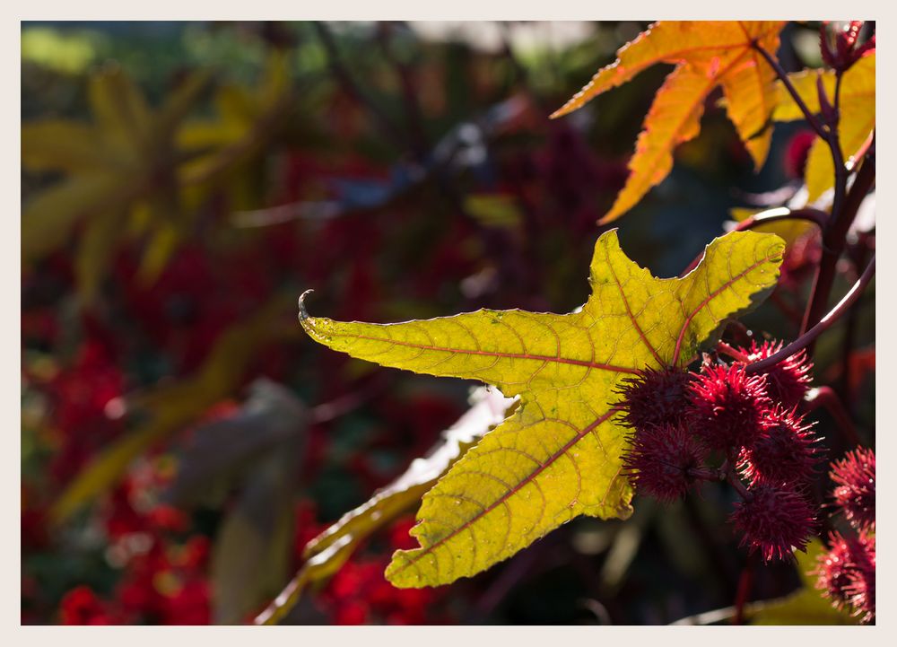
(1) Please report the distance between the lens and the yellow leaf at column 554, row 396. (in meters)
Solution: Around 0.413 meters
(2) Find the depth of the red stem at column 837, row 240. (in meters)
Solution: Around 0.440 meters
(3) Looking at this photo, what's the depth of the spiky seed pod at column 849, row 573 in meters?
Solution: Around 0.429 meters
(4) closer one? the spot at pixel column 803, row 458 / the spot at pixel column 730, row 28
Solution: The spot at pixel column 803, row 458
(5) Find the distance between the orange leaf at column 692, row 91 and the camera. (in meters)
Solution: Around 0.498 meters
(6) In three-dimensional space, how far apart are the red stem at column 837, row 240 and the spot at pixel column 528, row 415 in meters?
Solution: Around 0.113 meters
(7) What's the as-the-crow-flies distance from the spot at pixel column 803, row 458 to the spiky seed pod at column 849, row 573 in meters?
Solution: Around 0.061 meters
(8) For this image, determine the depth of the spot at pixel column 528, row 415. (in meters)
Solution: Around 0.412 meters
